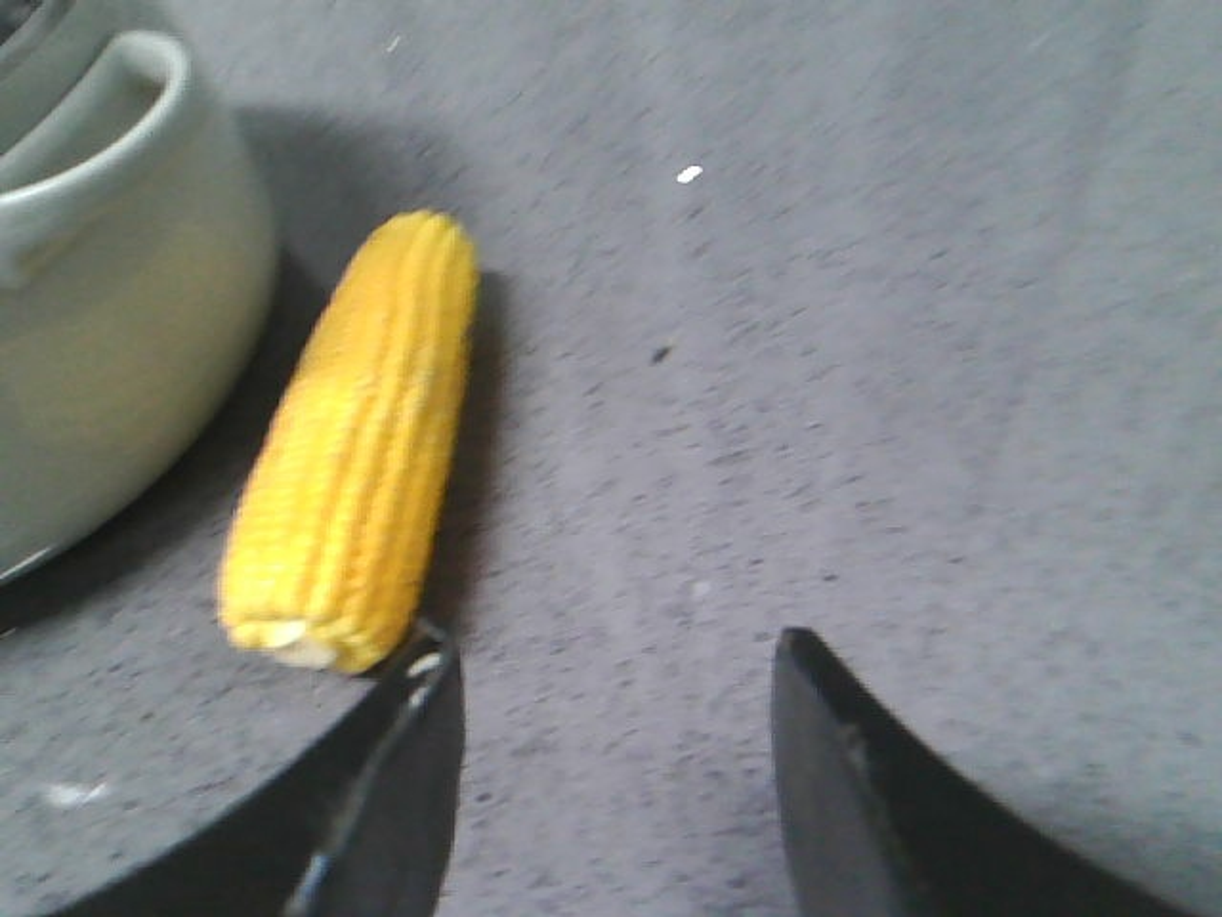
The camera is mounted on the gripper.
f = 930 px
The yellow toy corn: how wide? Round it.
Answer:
Around 5 centimeters.
